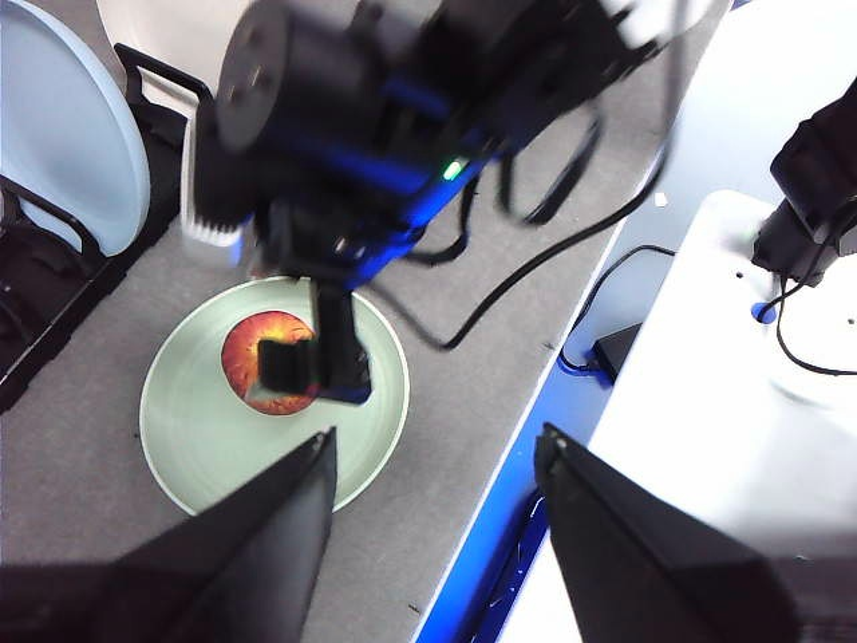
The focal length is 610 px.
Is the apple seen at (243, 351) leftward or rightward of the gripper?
left
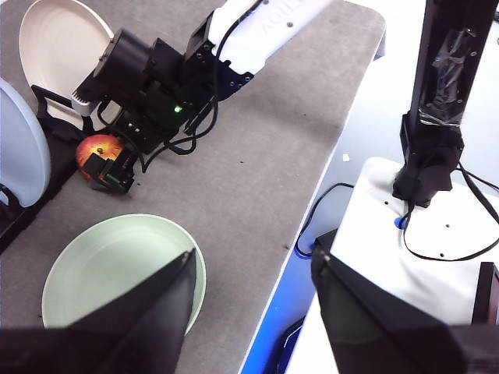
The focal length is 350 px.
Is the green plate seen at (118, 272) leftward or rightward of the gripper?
left
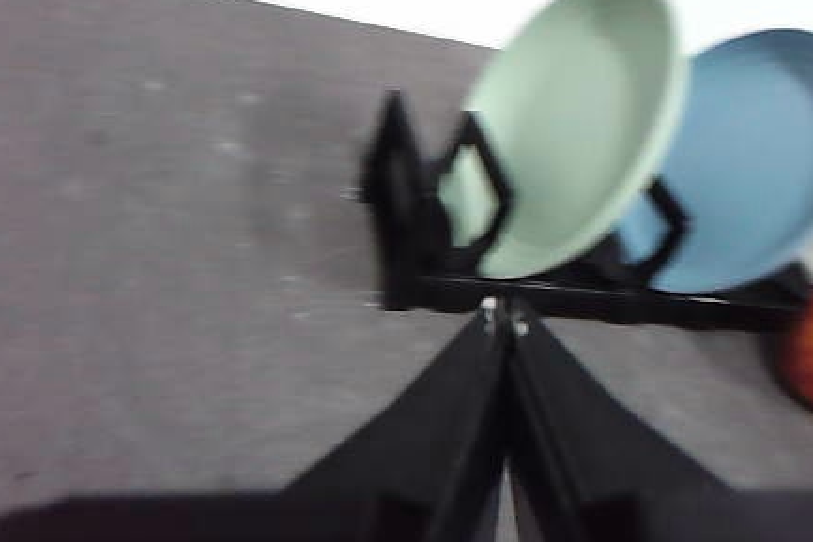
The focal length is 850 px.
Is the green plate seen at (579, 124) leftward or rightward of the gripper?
right
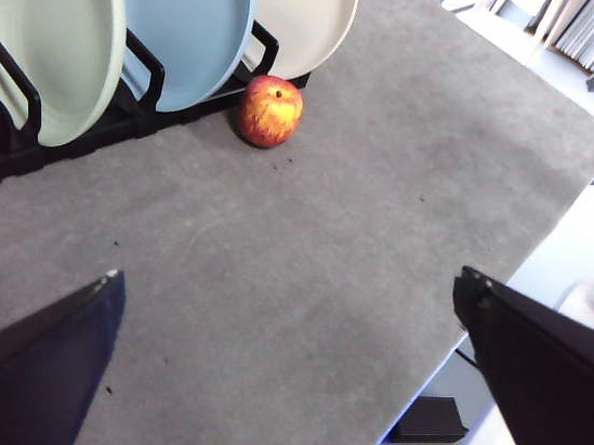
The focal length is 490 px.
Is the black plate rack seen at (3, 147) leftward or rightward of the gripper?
left
